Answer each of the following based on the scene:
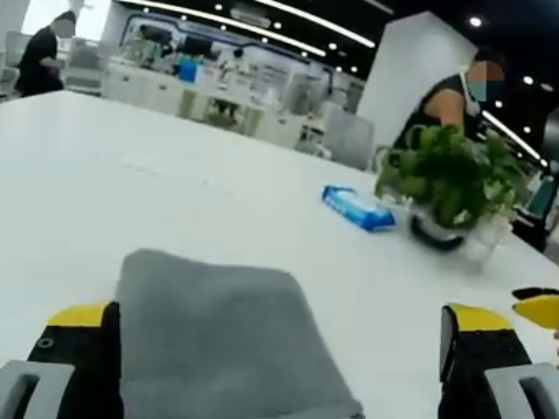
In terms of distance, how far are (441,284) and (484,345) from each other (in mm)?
482

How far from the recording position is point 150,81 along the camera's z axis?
7.339ft

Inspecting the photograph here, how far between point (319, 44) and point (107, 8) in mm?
4994

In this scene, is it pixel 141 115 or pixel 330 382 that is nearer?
pixel 330 382

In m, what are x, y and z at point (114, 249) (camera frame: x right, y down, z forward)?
(-0.182, 0.048, 0.283)

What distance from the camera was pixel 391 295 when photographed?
394mm

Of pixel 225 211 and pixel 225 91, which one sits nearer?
pixel 225 211

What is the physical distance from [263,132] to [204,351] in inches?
105.09

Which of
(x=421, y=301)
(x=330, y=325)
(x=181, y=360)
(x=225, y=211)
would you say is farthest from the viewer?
(x=225, y=211)

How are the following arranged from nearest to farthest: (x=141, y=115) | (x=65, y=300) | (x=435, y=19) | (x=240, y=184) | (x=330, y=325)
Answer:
(x=65, y=300) < (x=330, y=325) < (x=240, y=184) < (x=141, y=115) < (x=435, y=19)

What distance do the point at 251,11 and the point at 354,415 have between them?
642.7 centimetres

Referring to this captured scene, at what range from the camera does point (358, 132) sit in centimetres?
236.6

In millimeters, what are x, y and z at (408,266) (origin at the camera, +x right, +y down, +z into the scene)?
(244, 111, 505)

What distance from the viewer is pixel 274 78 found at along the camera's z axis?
563.9 centimetres

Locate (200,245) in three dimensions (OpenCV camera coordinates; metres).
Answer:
(-0.099, 0.047, 0.358)

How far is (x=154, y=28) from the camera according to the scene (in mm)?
4360

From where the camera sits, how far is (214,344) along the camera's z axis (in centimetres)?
18.6

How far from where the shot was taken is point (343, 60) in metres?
5.447

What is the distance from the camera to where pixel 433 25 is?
267.0cm

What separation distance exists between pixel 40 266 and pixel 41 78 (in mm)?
2431

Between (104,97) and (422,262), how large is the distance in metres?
2.668

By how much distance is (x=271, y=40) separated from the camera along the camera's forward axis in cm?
536.0

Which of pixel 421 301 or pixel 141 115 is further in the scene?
pixel 141 115
